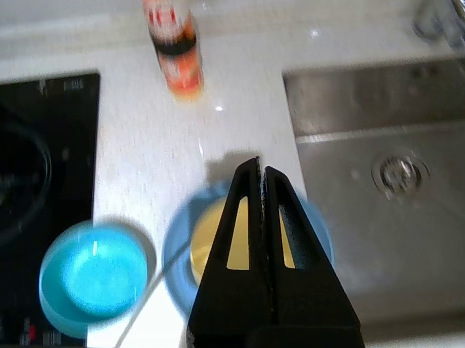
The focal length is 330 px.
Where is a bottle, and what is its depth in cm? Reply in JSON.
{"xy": [181, 81], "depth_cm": 43.2}
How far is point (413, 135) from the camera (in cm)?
69.1
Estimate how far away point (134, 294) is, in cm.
35.7
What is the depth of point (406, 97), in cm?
60.7
